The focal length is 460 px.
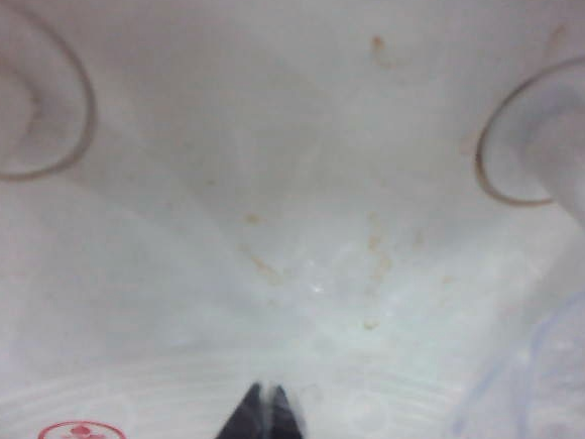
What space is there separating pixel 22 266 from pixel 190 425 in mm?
74

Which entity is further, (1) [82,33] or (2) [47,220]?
(2) [47,220]

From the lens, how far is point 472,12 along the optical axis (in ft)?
0.233

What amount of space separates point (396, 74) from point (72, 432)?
0.137m

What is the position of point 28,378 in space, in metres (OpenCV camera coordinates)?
(-0.068, 0.041, 0.121)

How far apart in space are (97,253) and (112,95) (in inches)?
1.39

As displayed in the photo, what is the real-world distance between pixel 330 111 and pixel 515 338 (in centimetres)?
9.6

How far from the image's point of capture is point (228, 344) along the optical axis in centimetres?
11.9

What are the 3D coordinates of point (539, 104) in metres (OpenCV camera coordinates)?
(0.045, -0.021, 0.082)

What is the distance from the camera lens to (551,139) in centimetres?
8.2

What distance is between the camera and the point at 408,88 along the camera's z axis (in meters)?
0.078

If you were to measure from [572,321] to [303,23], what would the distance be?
0.116m

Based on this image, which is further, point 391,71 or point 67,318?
point 67,318

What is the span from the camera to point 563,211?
10.1 centimetres

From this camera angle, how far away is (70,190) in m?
0.084

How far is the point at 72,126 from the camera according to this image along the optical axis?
0.250ft

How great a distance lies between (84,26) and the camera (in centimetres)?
6.7

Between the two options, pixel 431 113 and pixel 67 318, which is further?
pixel 67 318

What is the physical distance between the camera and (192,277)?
102mm

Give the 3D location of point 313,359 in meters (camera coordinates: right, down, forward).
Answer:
(0.006, 0.039, 0.128)
